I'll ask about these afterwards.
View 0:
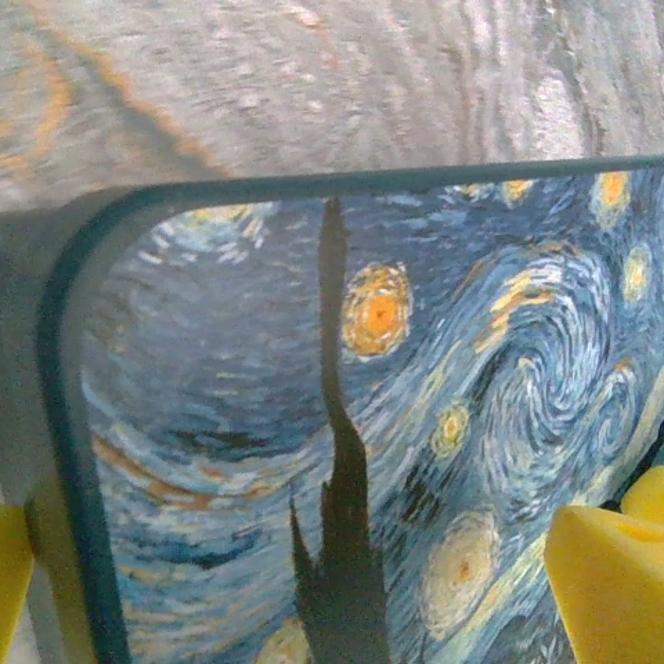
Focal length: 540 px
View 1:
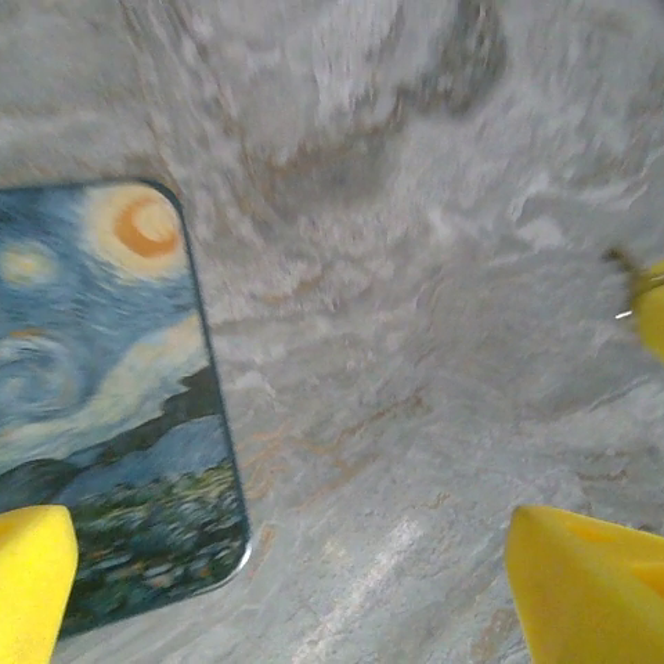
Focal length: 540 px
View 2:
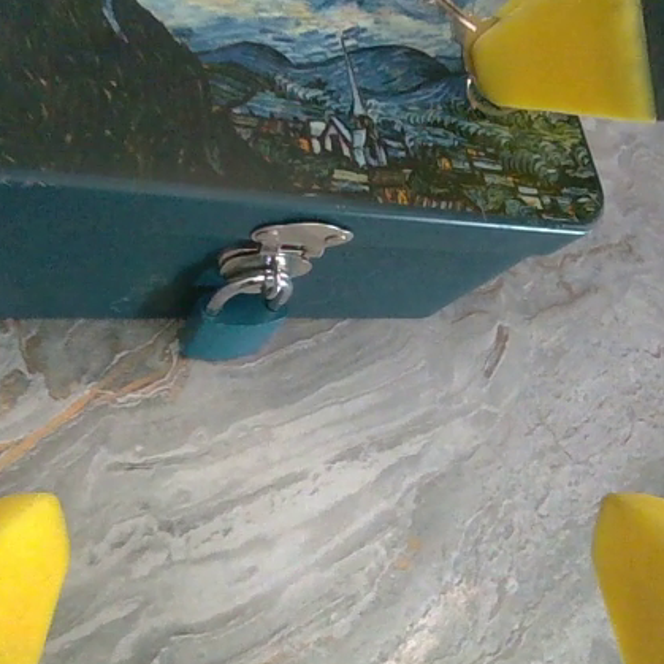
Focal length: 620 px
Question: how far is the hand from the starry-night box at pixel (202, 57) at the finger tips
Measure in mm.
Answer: 92 millimetres

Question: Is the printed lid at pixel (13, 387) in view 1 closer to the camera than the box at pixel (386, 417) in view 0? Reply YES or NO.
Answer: NO

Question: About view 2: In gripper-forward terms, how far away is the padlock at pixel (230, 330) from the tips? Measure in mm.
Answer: 73 millimetres

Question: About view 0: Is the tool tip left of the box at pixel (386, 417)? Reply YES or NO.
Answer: YES

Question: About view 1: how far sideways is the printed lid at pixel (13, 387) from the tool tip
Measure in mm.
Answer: Left: 77 millimetres

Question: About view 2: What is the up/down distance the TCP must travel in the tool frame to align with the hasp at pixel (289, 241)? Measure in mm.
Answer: Up: 25 millimetres

